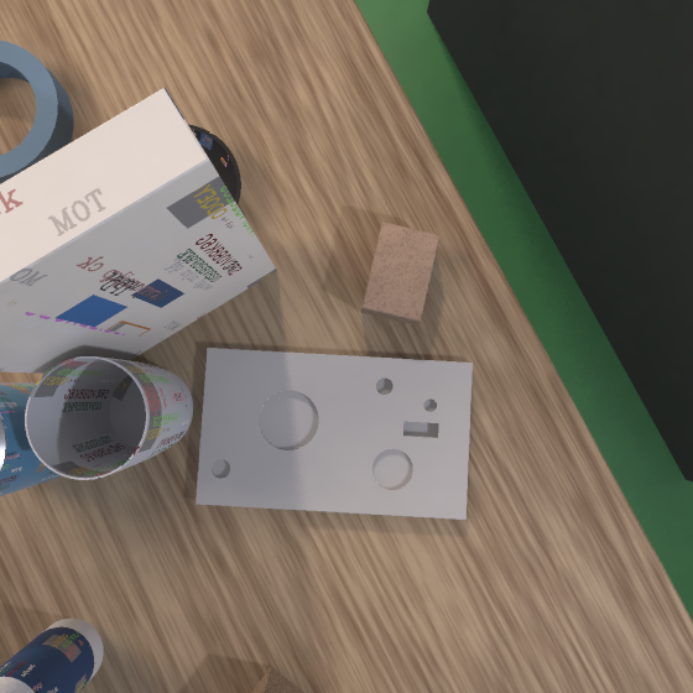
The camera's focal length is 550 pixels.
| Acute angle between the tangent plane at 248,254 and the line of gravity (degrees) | 0 |
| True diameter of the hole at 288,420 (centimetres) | 4 |
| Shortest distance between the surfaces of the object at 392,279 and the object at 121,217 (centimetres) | 7 |
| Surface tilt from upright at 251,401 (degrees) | 90 |
